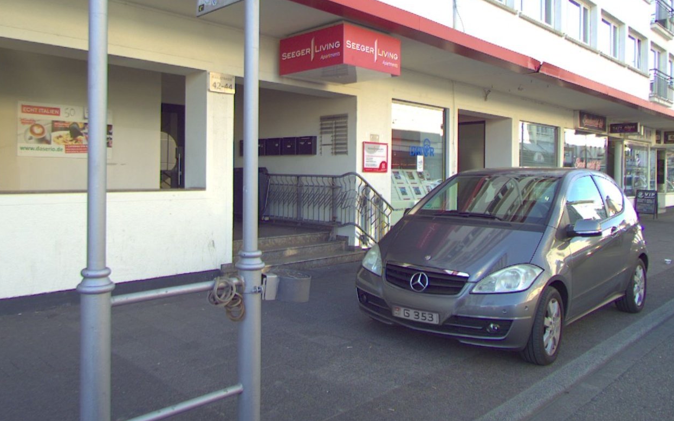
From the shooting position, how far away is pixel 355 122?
910cm

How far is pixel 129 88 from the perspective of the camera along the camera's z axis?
26.2ft

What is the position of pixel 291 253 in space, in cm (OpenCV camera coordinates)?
(-71, 64, 831)

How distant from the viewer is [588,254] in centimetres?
513

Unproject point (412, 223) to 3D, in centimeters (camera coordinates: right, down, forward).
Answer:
(73, 12, 544)

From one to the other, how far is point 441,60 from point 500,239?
5.60 metres

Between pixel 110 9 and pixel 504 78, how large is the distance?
1072 centimetres

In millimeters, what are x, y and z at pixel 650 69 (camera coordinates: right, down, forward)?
(12025, -5285, 21958)

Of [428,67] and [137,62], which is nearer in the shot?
[137,62]

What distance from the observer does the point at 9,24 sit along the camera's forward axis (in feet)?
16.2

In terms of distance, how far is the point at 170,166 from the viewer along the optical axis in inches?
344

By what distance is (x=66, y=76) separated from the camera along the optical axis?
7.28 meters

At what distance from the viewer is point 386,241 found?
5.29 metres

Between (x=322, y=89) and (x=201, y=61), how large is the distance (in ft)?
8.18

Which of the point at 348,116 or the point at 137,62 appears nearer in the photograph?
the point at 137,62

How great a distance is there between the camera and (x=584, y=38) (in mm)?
17155

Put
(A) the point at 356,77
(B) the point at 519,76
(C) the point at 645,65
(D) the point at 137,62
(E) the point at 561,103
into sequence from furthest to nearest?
(C) the point at 645,65 → (E) the point at 561,103 → (B) the point at 519,76 → (A) the point at 356,77 → (D) the point at 137,62

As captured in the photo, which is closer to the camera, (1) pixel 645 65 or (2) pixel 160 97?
(2) pixel 160 97

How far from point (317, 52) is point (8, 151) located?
4.36m

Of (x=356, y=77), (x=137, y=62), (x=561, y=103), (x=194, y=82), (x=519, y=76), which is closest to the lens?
(x=137, y=62)

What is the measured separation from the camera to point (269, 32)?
2690 mm

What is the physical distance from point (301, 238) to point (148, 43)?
13.2 ft

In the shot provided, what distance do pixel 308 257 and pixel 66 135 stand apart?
3949mm
